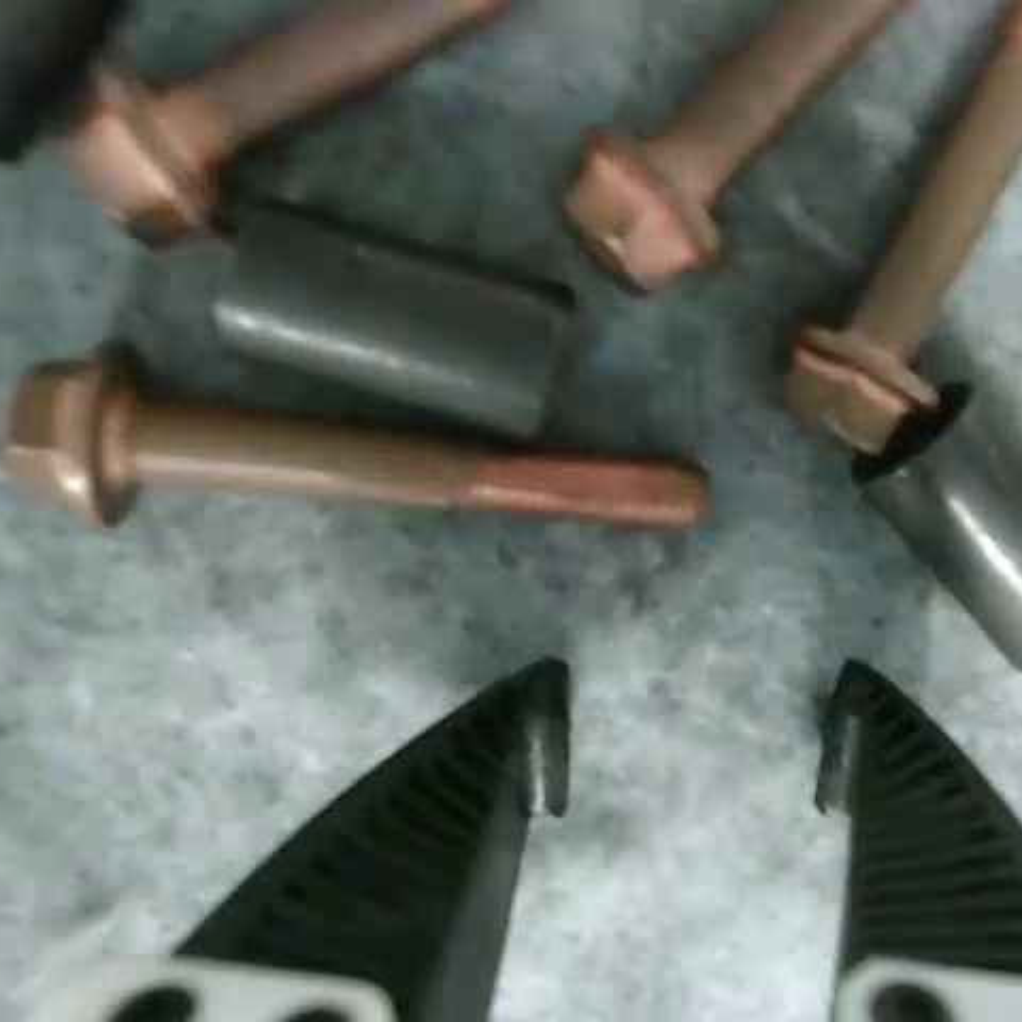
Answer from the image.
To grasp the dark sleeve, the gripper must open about 17 mm.
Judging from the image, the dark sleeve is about 36 mm long.
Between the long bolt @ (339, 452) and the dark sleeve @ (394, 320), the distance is 18 mm.
